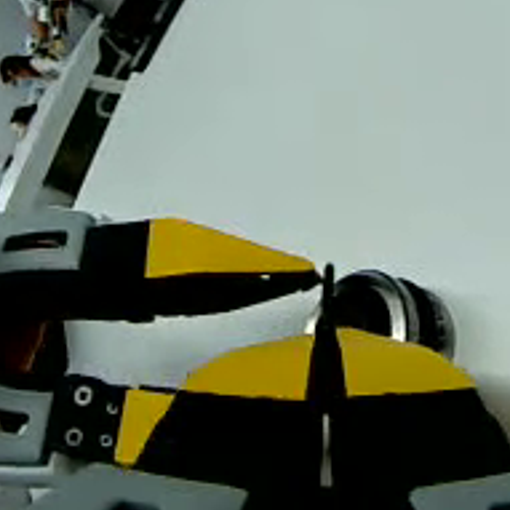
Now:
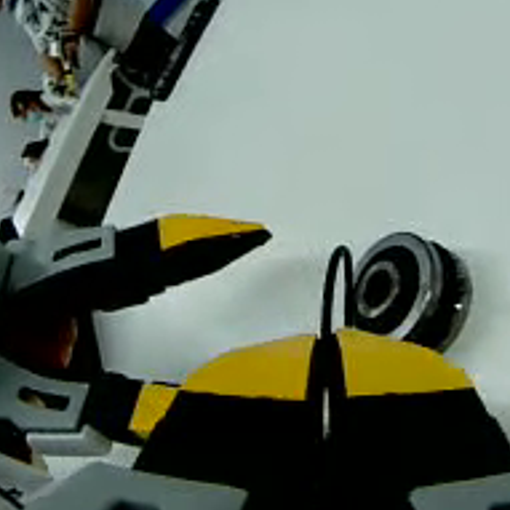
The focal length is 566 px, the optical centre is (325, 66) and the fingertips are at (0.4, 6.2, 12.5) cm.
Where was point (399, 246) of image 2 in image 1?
[369, 292]
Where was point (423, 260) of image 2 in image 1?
[398, 310]
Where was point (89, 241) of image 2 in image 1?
[52, 233]
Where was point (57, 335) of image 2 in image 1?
[17, 339]
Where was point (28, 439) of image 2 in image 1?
out of view
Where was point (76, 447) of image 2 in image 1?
[38, 480]
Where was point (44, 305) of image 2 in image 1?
out of view
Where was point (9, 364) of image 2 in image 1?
out of view
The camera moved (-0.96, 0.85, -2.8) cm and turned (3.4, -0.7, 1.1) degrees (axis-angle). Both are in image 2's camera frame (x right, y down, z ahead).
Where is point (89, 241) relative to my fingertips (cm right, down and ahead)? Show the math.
In image 1: (52, 233)
Lens distortion: too large to triangulate
Depth by eye ≈ 23.5 cm
Right of the camera ≈ -10.8 cm
Down from the camera ≈ 8.0 cm
From the fingertips = (right, down, depth) − fingertips = (-10.8, 8.0, 23.5) − (0.4, 6.2, 12.5) = (-11.2, 1.8, 11.0) cm
Between the fingers? no
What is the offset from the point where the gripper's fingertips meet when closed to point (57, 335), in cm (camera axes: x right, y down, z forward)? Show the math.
In image 1: (17, 339)
Lens distortion: too large to triangulate
Depth by eye ≈ 22.4 cm
Right of the camera ≈ -12.7 cm
Down from the camera ≈ 12.7 cm
From the fingertips = (right, down, depth) − fingertips = (-12.7, 12.7, 22.4) − (0.4, 6.2, 12.5) = (-13.1, 6.5, 9.9) cm
Between the fingers? no
